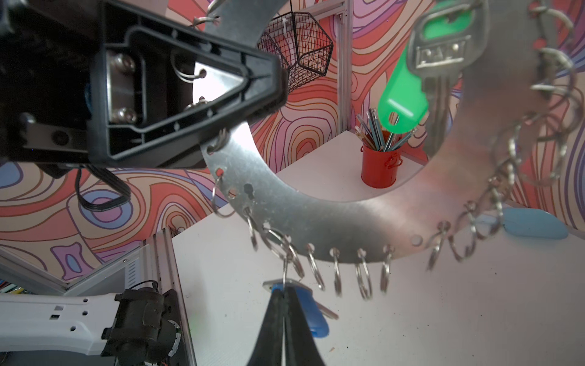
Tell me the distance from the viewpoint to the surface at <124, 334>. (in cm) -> roughly 29.1 centimetres
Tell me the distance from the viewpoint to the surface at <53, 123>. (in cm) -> roughly 8.8 centimetres
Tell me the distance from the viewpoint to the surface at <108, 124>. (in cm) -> roughly 8.6 centimetres
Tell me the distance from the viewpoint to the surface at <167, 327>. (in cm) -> roughly 37.3 centimetres
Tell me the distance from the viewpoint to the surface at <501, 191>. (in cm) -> roughly 7.6 centimetres
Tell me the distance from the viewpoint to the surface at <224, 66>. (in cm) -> roughly 8.9 centimetres
